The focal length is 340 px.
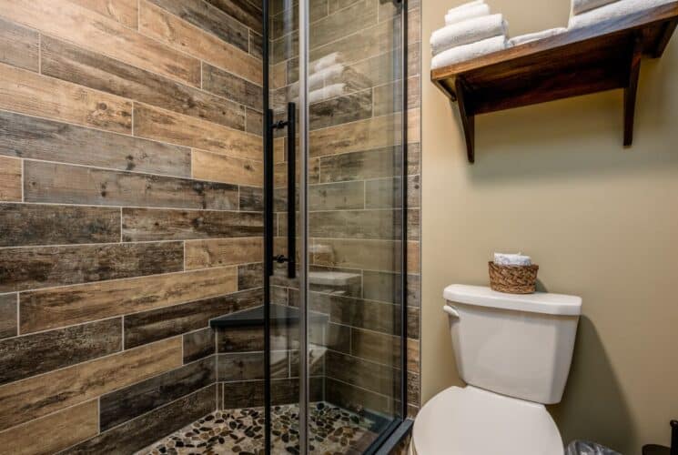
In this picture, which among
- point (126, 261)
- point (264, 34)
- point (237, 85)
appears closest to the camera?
point (264, 34)

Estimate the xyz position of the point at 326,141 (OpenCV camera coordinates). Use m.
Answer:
(-0.04, -0.28, 1.10)

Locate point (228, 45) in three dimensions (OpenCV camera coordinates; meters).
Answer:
(-0.62, -1.03, 1.91)

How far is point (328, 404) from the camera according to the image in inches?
44.2

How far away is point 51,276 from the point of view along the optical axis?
4.13 feet

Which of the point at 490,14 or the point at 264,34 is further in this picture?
the point at 490,14

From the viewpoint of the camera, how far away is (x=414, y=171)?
1499 mm

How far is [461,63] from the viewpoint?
111 cm

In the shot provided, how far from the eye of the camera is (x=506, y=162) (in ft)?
4.24

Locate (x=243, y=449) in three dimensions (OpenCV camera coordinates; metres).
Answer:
(-0.44, 1.02, 1.56)

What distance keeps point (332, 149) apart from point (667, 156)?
104 centimetres

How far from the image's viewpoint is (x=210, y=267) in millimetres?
1826

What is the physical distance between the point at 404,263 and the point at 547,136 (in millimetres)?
736

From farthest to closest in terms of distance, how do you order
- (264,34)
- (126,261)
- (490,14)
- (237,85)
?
(237,85) > (126,261) > (490,14) > (264,34)

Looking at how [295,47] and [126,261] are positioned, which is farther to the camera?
[126,261]

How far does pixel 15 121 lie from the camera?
3.88 feet

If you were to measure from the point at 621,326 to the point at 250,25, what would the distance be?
7.57 feet

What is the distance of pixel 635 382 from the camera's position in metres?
1.09

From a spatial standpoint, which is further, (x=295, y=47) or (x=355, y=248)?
(x=355, y=248)

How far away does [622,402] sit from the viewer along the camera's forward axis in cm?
111

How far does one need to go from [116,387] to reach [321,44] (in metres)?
1.57

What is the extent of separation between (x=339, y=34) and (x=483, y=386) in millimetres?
1309

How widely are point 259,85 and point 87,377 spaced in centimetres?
173
